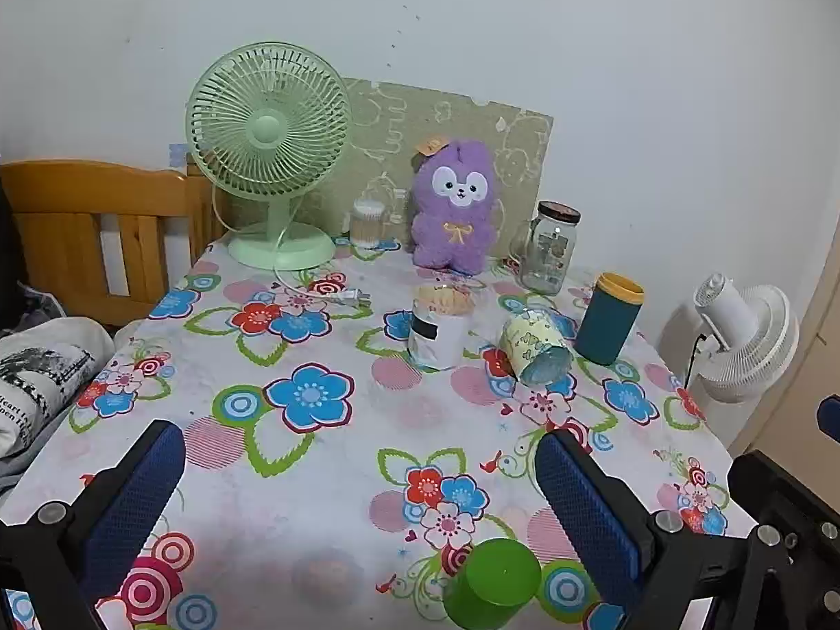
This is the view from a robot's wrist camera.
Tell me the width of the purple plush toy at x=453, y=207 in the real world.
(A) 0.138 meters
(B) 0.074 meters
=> (A) 0.138 meters
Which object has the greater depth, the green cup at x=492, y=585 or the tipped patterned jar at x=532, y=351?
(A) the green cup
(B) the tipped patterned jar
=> (B) the tipped patterned jar
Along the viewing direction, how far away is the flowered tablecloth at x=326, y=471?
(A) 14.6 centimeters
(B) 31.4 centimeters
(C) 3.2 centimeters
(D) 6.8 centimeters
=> (B) 31.4 centimeters
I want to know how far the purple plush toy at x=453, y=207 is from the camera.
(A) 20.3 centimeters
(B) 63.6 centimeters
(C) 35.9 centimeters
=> (B) 63.6 centimeters
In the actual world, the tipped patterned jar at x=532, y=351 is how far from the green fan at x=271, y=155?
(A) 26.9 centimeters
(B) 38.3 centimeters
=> (B) 38.3 centimeters
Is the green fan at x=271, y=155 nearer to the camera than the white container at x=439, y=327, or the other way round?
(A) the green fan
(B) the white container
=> (B) the white container
